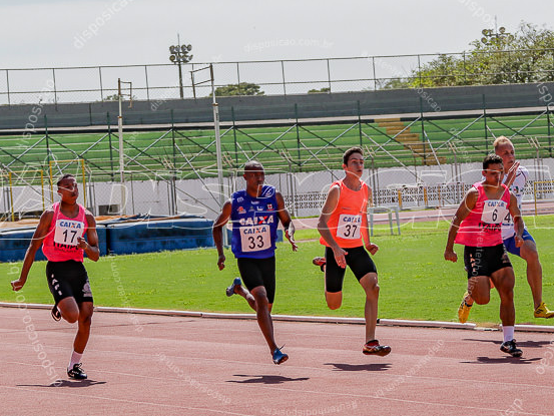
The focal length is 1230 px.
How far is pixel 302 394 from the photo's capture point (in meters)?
10.2

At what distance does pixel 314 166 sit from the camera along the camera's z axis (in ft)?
201

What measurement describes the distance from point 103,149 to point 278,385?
167 ft

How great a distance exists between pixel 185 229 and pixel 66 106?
110 ft

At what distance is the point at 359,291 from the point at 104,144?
141 feet

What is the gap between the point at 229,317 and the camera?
55.3ft

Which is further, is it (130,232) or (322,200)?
(322,200)

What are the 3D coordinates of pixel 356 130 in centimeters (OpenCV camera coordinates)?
(429, -418, 6671)

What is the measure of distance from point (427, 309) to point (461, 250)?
12961mm

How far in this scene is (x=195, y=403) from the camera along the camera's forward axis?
9.89m

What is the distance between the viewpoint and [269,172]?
58984 mm

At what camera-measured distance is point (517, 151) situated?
63875 millimetres

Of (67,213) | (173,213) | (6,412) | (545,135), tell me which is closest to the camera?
(6,412)

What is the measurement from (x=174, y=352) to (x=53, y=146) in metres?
48.2

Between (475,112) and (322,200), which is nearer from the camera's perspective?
(322,200)

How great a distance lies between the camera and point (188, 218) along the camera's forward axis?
38.2 m

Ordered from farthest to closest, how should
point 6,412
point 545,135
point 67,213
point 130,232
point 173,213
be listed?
point 545,135, point 173,213, point 130,232, point 67,213, point 6,412

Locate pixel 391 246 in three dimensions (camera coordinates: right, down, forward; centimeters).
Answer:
(295, 98, 3174)

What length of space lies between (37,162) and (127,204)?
6125 millimetres

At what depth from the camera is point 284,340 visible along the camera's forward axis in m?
14.1

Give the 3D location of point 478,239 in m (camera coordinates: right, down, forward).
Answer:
(2.06, 0.32, 12.58)

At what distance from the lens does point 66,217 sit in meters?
11.8

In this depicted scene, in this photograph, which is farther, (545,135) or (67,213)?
(545,135)
